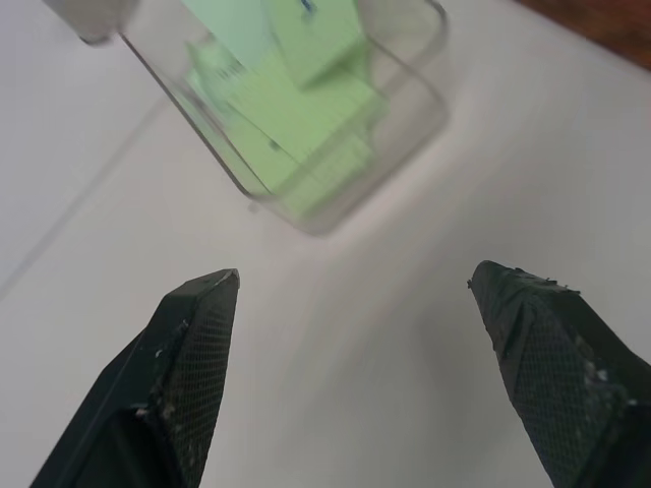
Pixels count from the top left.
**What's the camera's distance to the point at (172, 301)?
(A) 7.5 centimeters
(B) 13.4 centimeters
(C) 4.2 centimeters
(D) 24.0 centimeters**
A

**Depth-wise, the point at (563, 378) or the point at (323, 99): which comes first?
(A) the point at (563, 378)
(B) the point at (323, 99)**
A

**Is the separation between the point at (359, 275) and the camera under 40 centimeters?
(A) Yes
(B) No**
A

